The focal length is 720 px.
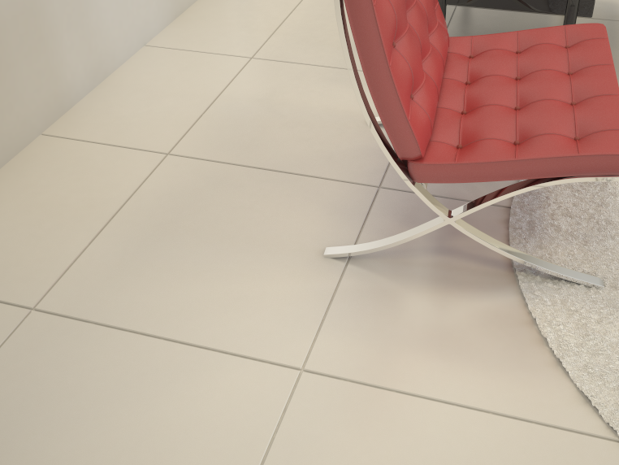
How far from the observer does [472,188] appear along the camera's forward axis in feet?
6.88

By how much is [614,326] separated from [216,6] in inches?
91.0

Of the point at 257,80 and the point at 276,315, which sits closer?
the point at 276,315

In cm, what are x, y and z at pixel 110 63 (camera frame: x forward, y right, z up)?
(275, -76, 64)

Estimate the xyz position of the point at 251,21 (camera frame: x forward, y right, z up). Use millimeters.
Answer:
(3086, -254, 917)

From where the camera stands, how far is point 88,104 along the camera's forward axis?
2591mm

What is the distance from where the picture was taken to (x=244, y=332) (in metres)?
1.72

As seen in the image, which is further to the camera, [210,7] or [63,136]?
[210,7]

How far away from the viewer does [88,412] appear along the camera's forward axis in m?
1.58

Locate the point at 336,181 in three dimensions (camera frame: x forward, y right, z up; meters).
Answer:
(2.16, 0.08, 0.15)

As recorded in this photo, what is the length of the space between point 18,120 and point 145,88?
494 mm

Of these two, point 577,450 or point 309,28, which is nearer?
point 577,450

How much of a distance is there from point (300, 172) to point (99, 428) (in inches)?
38.1

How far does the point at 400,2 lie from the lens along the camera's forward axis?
61.8 inches

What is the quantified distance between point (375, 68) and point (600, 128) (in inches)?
21.4

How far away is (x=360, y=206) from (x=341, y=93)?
66cm

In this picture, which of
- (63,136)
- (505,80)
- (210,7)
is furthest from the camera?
(210,7)

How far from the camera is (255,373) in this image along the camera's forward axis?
163 cm

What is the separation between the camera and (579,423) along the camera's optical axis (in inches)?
58.1

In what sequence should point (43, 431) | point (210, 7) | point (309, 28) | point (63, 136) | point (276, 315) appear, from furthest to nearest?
point (210, 7) > point (309, 28) > point (63, 136) > point (276, 315) > point (43, 431)

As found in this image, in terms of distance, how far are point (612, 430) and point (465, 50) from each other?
1136mm

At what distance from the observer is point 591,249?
6.07ft

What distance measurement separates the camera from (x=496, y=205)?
2033 mm
